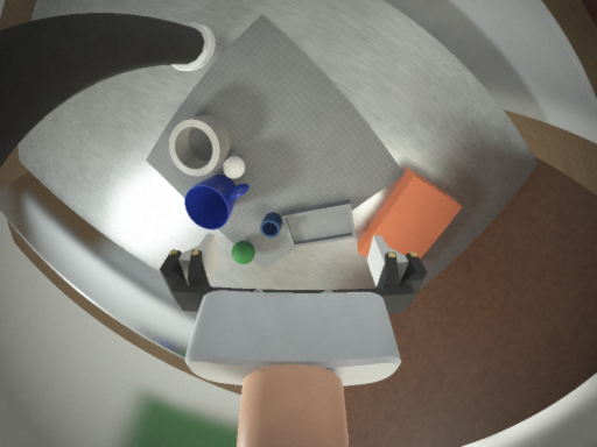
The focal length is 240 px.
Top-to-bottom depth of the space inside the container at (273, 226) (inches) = 1
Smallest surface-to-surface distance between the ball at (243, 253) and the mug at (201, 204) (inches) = 3
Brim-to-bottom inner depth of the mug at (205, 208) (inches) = 3
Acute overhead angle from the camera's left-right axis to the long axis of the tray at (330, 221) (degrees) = 15
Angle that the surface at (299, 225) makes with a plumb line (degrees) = 90
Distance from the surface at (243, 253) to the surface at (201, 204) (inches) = 5
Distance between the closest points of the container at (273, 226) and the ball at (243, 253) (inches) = 2
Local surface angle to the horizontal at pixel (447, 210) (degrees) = 0
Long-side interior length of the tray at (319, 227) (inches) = 5
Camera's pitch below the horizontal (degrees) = 58
